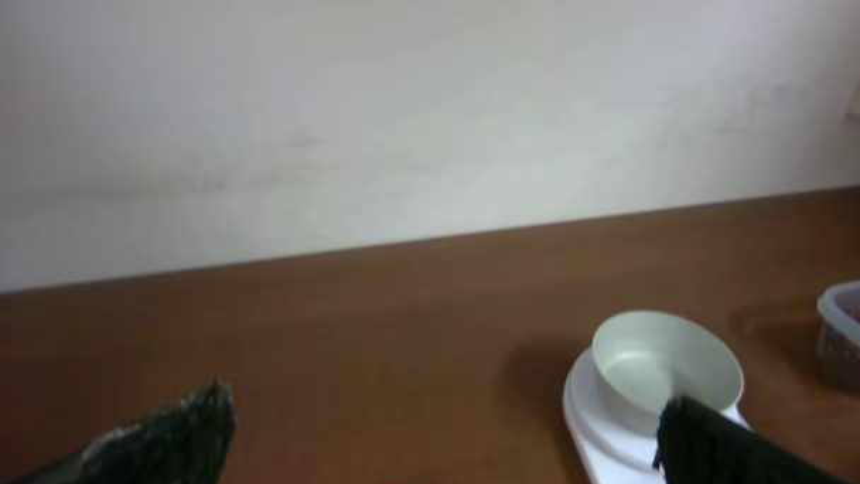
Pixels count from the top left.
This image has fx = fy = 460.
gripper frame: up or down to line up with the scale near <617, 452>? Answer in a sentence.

In the gripper's frame, pointing straight at the scale near <617, 452> requires the gripper to move down.

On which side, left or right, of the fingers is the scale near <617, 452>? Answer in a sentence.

The side of the gripper that the scale near <617, 452> is on is the right.

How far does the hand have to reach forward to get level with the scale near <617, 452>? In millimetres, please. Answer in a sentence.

In the gripper's forward direction, the gap from the tips to the scale near <617, 452> measures 196mm.

